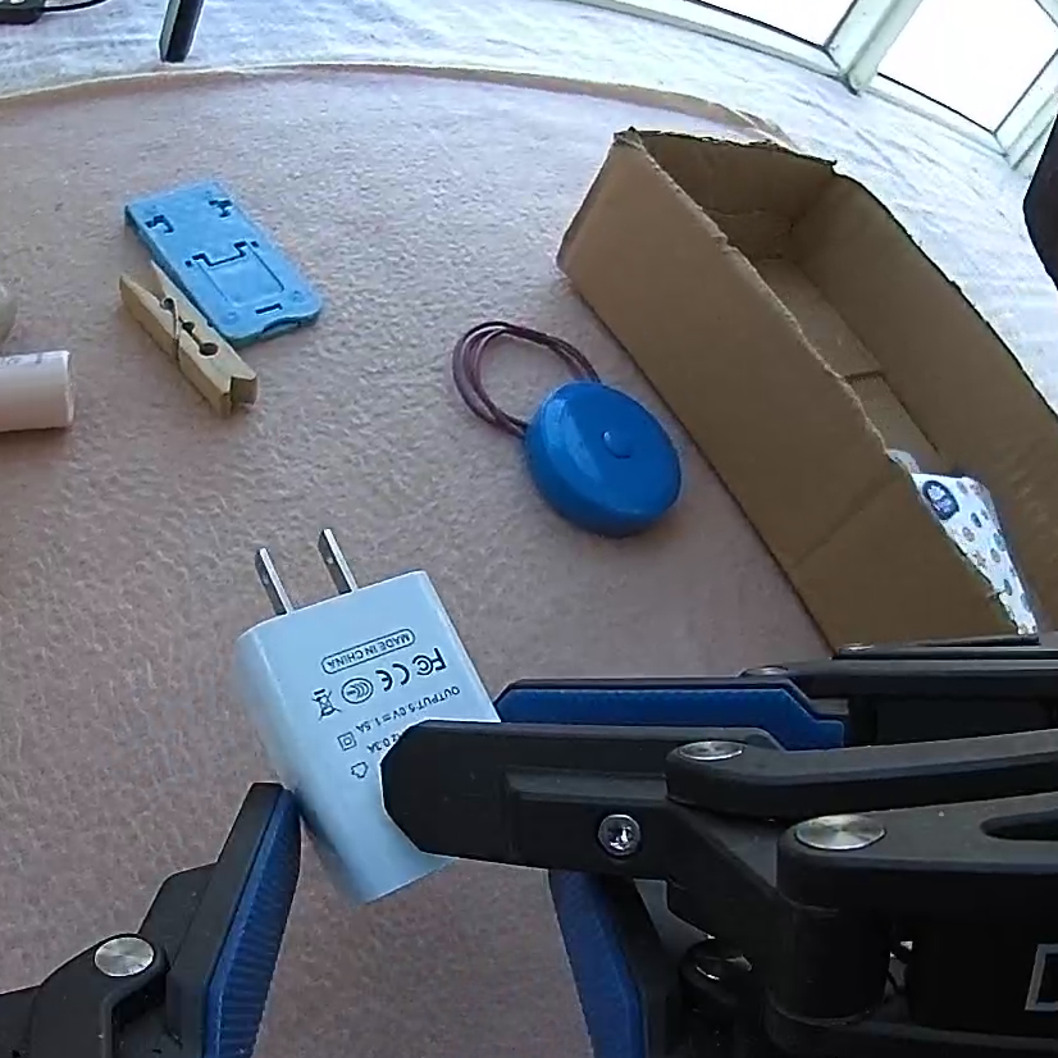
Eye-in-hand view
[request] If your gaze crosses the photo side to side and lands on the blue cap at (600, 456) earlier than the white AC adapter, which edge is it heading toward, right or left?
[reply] left
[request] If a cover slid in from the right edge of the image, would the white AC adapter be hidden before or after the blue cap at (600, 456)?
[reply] after
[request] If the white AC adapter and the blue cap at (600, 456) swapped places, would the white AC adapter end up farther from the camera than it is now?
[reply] yes
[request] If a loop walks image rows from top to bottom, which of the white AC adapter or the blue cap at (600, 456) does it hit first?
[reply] the blue cap
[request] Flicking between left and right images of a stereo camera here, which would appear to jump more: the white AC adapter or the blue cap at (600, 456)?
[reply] the white AC adapter
